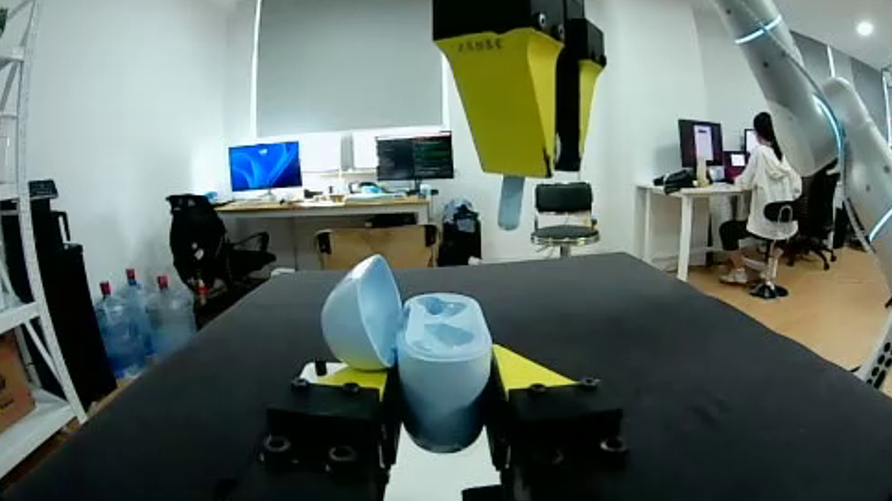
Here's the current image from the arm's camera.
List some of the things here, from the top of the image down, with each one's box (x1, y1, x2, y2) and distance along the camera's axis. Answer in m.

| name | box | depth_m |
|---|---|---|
| computer monitor | [678, 120, 724, 169] | 2.400 |
| computer monitor | [229, 142, 302, 192] | 2.544 |
| black office chair | [531, 182, 599, 258] | 2.004 |
| white desk | [638, 184, 750, 282] | 2.057 |
| black office chair | [746, 199, 800, 300] | 1.815 |
| large plastic water bottle | [116, 267, 155, 357] | 1.458 |
| large plastic water bottle | [146, 274, 195, 361] | 1.457 |

